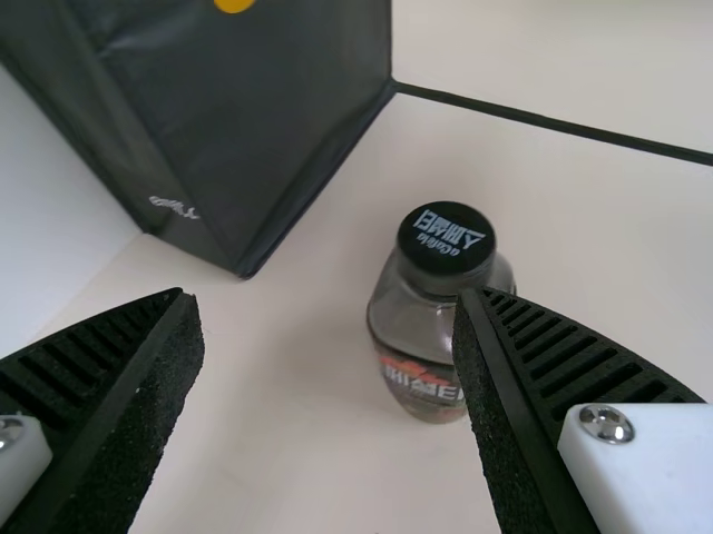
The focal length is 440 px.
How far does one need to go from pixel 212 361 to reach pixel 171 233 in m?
0.125

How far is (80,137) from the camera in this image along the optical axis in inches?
12.16

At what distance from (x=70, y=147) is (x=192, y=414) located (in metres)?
0.222

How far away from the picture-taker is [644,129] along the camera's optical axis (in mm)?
410

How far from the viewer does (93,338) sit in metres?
0.094

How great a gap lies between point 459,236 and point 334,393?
17.7cm

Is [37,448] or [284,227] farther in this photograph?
[284,227]

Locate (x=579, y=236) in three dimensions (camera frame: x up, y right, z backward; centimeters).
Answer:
(2.0, 18.2, -35.2)

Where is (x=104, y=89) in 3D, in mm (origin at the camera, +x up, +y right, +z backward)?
(94, -138, -235)

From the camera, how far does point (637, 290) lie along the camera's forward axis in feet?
1.049

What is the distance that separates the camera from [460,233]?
17.2 centimetres

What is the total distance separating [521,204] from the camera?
14.89 inches

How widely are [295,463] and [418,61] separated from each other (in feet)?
1.481

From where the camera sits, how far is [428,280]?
6.71 inches

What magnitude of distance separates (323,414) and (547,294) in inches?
7.38

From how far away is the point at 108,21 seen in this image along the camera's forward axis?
0.656 feet

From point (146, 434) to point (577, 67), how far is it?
54.2 cm

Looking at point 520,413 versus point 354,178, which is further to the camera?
point 354,178

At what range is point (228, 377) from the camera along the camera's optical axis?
321 millimetres

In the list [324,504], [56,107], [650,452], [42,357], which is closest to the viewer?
[650,452]

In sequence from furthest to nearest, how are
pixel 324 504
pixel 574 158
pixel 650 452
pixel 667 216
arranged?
pixel 574 158, pixel 667 216, pixel 324 504, pixel 650 452

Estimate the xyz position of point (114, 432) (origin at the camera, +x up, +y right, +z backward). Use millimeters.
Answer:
(-30, -42, -74)

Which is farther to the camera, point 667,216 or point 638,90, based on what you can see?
point 638,90
